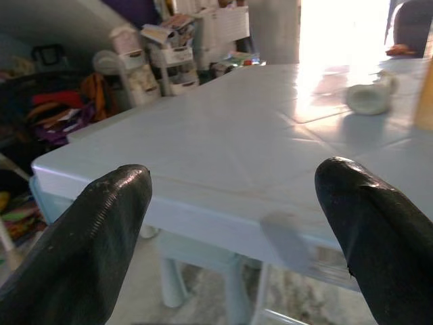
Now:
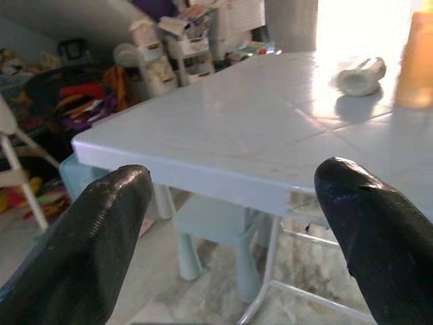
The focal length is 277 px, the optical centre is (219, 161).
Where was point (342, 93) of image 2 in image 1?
[349, 111]
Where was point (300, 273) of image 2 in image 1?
[292, 296]
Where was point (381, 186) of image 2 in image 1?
on the gripper
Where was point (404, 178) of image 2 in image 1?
out of view
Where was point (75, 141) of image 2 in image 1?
[36, 166]
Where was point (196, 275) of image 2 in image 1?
[180, 301]
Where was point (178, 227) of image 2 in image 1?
[160, 251]
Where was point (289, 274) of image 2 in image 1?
[281, 298]
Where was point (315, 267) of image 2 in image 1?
[307, 289]
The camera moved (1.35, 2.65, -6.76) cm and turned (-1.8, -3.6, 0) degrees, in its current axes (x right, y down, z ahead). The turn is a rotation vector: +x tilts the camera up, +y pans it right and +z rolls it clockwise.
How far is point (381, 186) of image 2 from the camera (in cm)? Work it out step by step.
In image 1: it moves with the camera, so can't triangulate
Depth by eye ≈ 7.4 cm
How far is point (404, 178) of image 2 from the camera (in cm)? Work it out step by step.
In image 1: out of view, so can't triangulate
Depth by eye ≈ 25.0 cm
